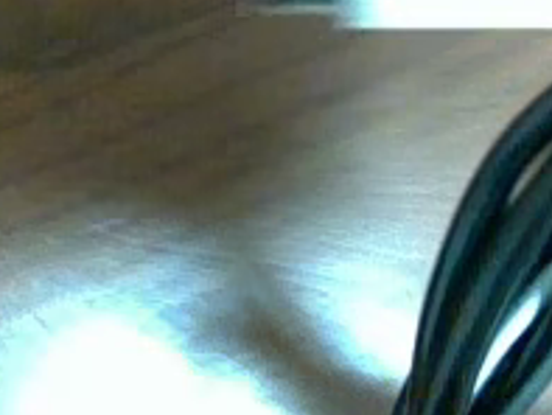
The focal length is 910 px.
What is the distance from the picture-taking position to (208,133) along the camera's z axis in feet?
0.376

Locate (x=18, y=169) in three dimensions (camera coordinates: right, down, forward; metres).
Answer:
(-0.030, -0.005, 0.112)

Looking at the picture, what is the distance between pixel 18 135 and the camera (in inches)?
4.37

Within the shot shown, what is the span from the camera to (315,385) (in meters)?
0.127

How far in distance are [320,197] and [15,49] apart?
0.133 ft

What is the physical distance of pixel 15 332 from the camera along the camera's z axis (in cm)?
11.7

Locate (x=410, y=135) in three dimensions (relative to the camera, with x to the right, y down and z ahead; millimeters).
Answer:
(18, -9, 119)

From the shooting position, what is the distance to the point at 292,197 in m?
0.119

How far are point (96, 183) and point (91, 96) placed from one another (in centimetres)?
1.1

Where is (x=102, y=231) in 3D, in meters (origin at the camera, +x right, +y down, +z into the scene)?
(-0.021, 0.003, 0.116)

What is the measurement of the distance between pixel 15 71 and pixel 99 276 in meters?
0.027

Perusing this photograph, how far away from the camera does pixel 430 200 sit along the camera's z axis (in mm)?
122

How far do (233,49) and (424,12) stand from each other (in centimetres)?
2.5

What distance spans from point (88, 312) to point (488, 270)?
5.2 centimetres

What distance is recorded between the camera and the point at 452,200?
0.123 metres

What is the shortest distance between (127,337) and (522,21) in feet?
0.216

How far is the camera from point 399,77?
0.117 metres

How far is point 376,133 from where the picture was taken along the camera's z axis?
118 mm
